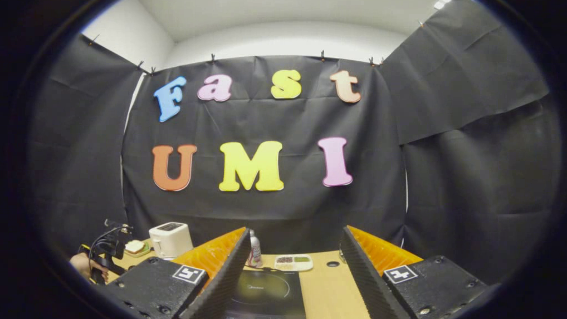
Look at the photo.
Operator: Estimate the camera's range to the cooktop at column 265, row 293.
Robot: The cooktop at column 265, row 293 is at a depth of 37.7 cm.
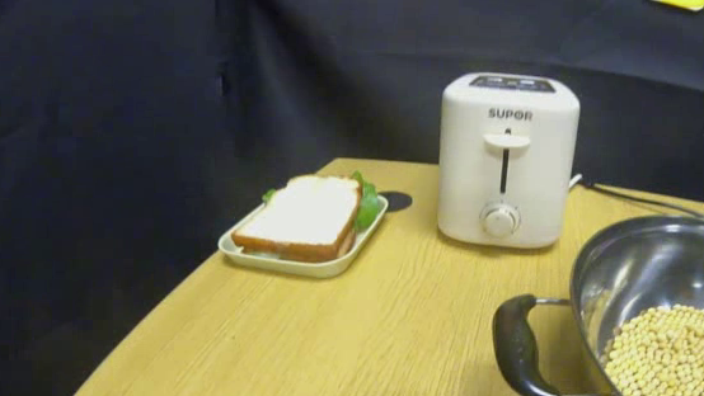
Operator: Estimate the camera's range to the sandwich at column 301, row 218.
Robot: The sandwich at column 301, row 218 is at a depth of 36.1 cm.
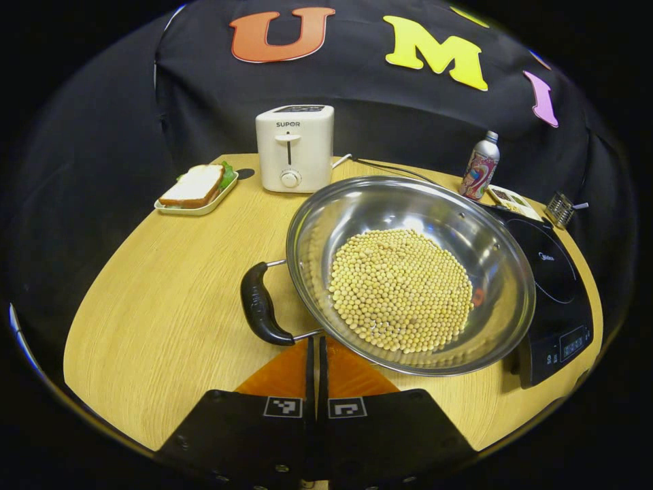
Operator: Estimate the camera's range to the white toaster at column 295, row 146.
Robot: The white toaster at column 295, row 146 is at a depth of 28.8 cm.
